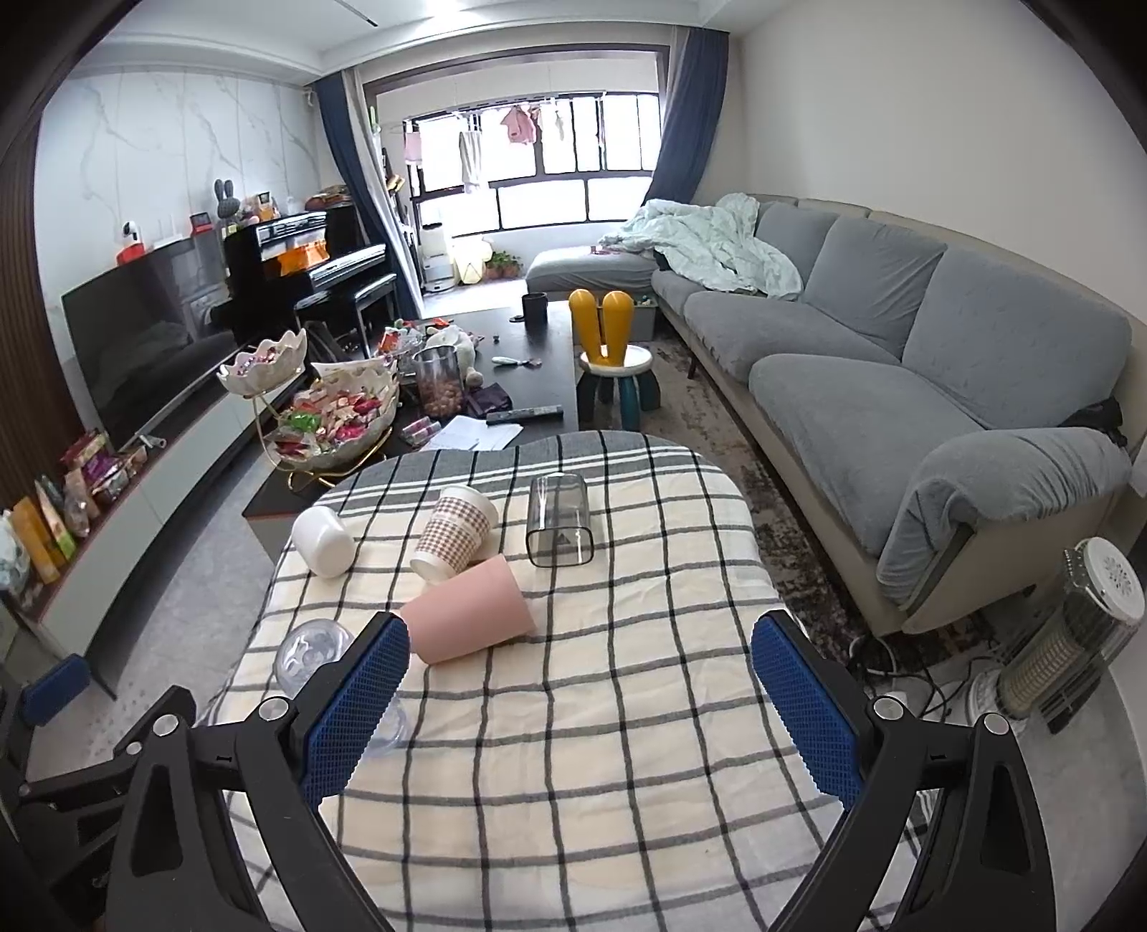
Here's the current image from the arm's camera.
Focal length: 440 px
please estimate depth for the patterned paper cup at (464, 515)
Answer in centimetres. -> Maybe 43.8 centimetres.
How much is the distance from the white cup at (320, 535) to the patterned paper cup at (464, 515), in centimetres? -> Estimated: 16.8 centimetres.
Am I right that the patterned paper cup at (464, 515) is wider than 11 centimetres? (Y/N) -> N
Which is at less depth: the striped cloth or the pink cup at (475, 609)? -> Going with the striped cloth.
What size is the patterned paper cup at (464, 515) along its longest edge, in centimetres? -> Around 10.5 centimetres, longest side.
